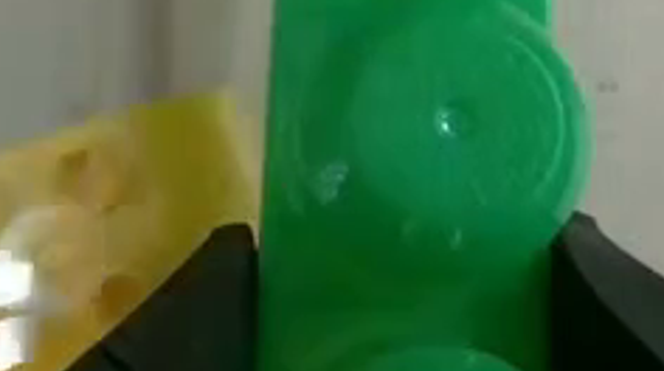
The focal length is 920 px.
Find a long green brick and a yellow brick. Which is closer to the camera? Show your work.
Long green brick: pixel (429, 127), depth ≈ 8.2 cm
Yellow brick: pixel (4, 282), depth ≈ 11.6 cm
Compare the depths: 8.2 < 11.6
Closer to the camera: long green brick
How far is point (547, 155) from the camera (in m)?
0.082
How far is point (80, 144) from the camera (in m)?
0.122
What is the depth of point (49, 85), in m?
0.140
